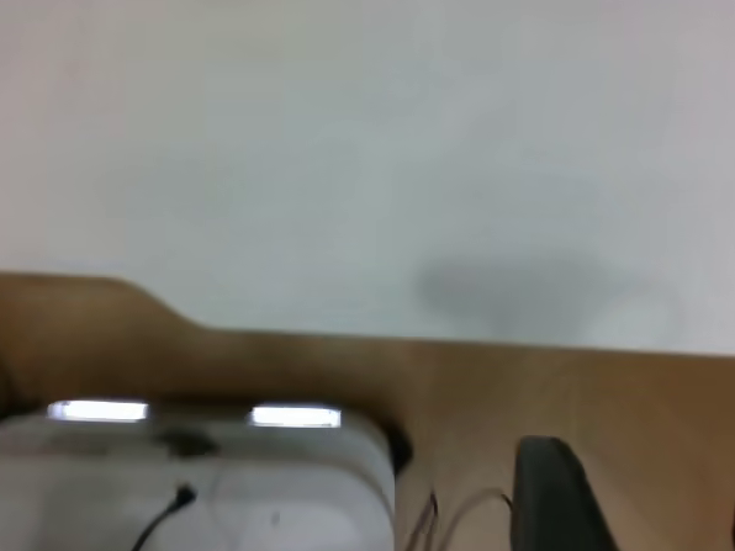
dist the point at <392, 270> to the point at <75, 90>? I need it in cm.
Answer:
21 centimetres
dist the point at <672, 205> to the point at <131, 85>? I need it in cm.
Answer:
31 centimetres
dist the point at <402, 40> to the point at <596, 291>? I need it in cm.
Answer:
18 centimetres
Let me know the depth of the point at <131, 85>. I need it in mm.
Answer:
423 millimetres
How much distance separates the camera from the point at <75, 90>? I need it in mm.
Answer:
424 millimetres
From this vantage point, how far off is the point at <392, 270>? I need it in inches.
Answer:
17 inches
